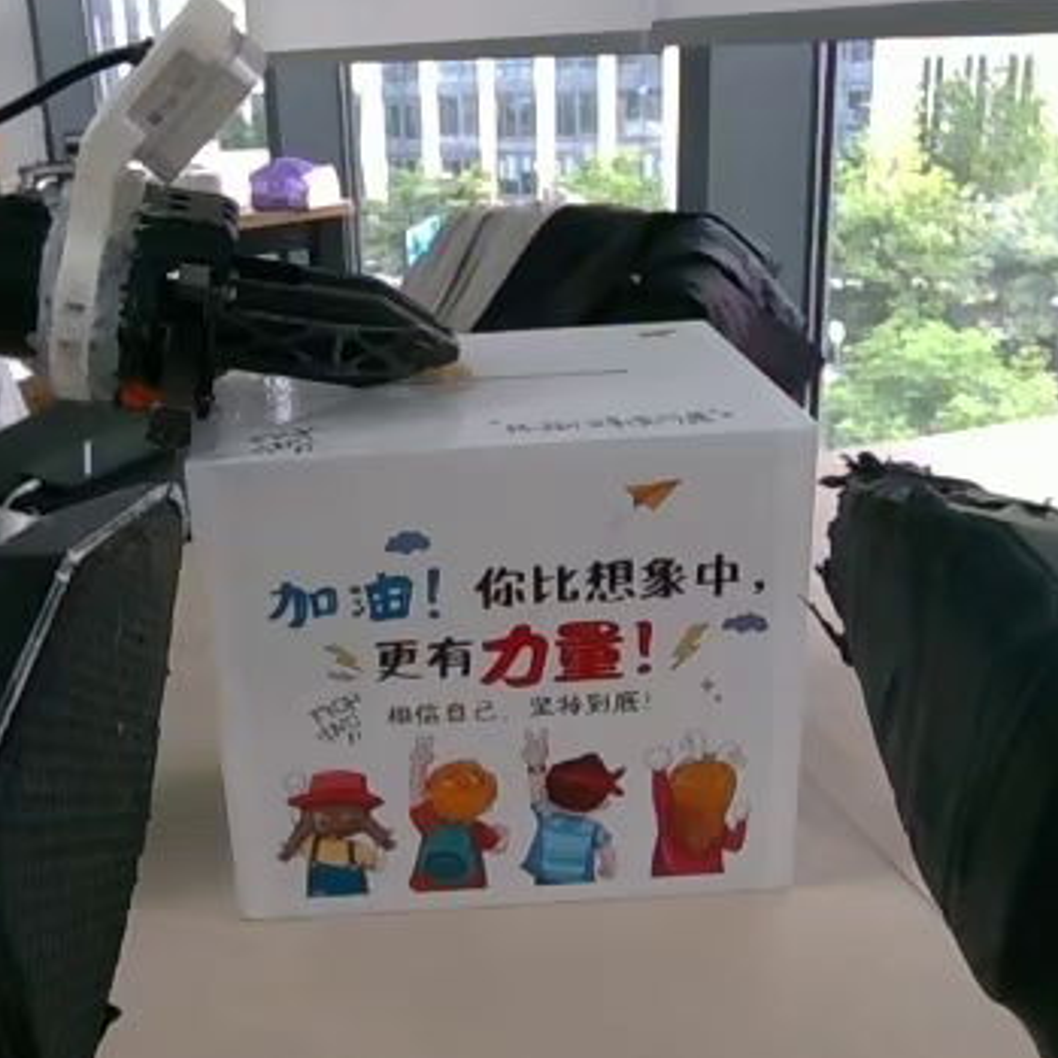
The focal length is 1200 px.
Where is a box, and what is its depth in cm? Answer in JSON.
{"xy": [507, 577], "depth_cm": 31.8}
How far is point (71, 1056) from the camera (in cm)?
7.2
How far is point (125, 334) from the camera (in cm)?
33.0
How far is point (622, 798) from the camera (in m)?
0.329
